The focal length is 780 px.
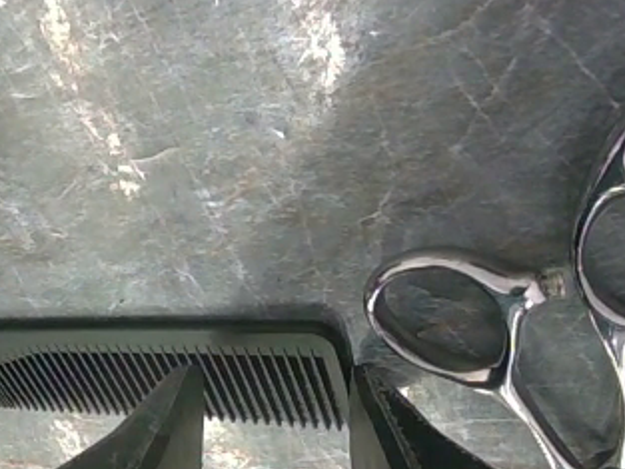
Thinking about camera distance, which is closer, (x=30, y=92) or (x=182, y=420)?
(x=182, y=420)

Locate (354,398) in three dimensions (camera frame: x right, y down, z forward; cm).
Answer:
(0.8, 3.0, 14.4)

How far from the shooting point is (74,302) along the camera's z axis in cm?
16.5

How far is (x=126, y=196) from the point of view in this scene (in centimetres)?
14.4

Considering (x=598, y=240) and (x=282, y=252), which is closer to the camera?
(x=598, y=240)

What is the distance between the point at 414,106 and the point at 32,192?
0.078 meters

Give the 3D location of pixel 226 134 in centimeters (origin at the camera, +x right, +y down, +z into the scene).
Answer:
(-1.4, -1.6, 13.0)

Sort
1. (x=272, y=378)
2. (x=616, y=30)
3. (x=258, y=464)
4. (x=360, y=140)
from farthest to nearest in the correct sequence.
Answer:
(x=258, y=464)
(x=272, y=378)
(x=360, y=140)
(x=616, y=30)

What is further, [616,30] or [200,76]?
[200,76]

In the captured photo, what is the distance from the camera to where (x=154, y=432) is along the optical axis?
107 mm

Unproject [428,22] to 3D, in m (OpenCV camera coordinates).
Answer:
(0.016, -0.029, 0.109)

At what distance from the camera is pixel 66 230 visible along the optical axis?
154mm

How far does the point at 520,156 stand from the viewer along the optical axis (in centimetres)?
11.5

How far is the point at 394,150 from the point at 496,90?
0.018 meters

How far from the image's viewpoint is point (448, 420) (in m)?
0.148

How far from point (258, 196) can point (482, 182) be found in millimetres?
38

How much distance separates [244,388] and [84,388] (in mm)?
43

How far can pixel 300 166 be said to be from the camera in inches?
5.05

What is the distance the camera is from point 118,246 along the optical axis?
0.152 meters

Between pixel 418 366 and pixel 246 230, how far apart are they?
0.040 m

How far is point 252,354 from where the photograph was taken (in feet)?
0.500

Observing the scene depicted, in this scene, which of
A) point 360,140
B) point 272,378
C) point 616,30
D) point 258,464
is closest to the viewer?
point 616,30
